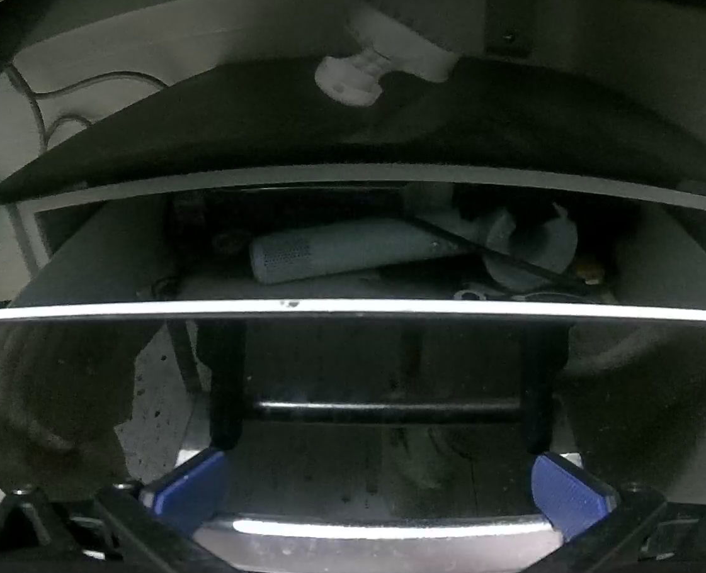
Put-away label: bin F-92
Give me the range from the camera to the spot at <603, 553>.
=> around 5.7 centimeters
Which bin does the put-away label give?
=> The label gives bin F-92.
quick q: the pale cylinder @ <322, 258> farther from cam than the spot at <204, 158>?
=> yes
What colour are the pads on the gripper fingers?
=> The gripper pads are blue.
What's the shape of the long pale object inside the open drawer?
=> It's roughly cylindrical, like a tube.
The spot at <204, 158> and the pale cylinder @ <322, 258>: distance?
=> around 9.9 centimeters
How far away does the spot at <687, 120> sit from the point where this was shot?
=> around 28.5 centimeters
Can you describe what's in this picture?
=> A gripper faces a partly open, dimly lit drawer with a few items inside, and a pale object rests on the dark surface above it.
